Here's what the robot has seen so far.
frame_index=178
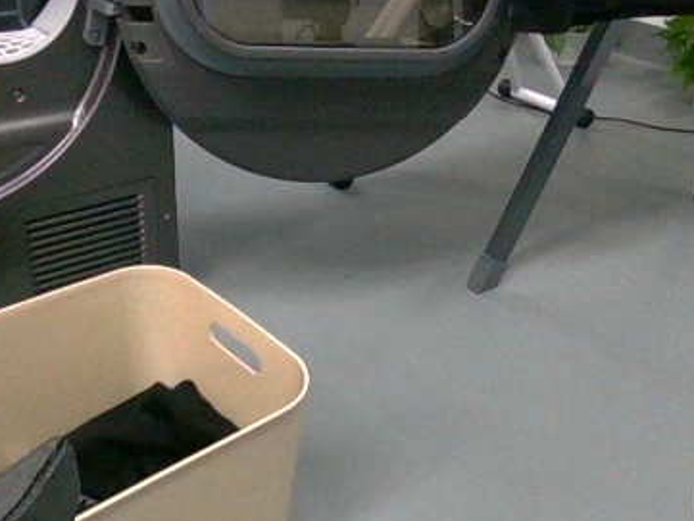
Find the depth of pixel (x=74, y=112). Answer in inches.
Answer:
Looks like 36.4 inches.
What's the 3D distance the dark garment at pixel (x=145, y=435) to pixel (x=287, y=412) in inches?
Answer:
The distance is about 9.2 inches.
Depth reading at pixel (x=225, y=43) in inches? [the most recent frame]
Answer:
It's roughly 35.5 inches from the lens.
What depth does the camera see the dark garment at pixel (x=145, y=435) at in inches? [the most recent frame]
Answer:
The depth is 29.0 inches.
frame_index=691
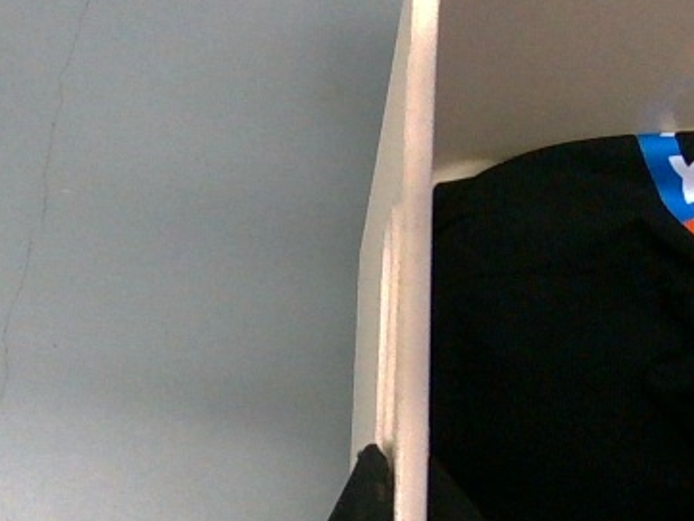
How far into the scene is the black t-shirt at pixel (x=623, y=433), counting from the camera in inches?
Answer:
About 11.3 inches.
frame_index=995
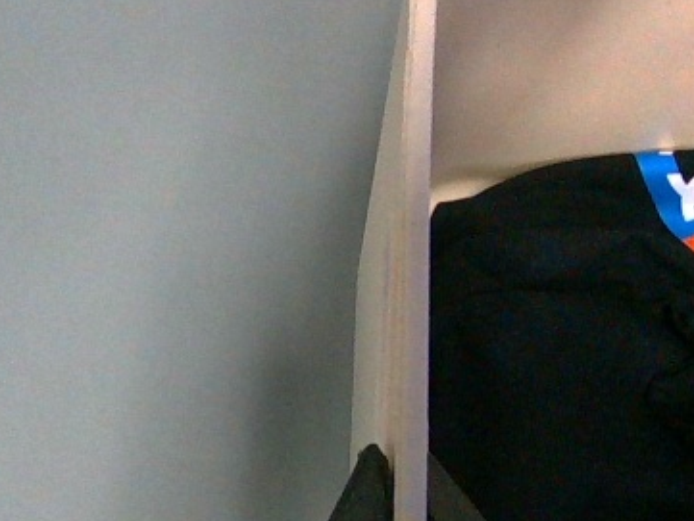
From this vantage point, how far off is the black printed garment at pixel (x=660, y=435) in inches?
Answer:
Looks like 11.5 inches.
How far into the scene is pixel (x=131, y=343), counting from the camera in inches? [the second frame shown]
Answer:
About 13.9 inches.
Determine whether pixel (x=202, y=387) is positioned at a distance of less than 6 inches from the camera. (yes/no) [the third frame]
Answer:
no
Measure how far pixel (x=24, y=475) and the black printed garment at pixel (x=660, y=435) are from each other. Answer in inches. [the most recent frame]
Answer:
Somewhere around 10.8 inches.
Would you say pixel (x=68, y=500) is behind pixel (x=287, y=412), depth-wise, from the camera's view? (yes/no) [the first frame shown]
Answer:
no
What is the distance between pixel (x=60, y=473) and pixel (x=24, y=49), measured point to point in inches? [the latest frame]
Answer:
~8.6 inches
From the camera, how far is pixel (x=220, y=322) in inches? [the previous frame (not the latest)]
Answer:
14.1 inches.
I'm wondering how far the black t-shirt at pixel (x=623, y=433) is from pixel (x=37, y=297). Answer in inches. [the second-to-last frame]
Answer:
Around 10.4 inches, point to point.
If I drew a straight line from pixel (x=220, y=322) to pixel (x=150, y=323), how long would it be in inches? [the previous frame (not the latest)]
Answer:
It comes to 1.3 inches.
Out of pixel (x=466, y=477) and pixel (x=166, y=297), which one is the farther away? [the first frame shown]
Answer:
Pixel (x=466, y=477) is further away.
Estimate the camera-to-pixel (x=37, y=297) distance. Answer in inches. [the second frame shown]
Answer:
Maybe 14.1 inches.
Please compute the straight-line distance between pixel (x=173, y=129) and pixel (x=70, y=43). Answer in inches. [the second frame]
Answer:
Looks like 2.8 inches.
